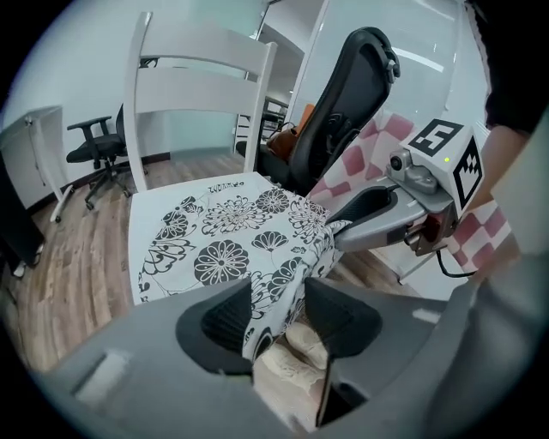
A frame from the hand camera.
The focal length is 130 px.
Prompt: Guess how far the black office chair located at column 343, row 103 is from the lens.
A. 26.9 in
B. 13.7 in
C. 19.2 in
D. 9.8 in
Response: B

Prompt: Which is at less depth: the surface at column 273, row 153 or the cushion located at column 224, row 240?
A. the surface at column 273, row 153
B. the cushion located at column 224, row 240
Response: B

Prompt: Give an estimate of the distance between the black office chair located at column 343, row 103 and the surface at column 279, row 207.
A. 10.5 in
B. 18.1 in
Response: B

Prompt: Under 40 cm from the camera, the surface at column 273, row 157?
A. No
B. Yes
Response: A

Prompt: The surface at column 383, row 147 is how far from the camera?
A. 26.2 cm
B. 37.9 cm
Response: A

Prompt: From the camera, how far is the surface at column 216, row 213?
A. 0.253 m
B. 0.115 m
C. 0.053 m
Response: A

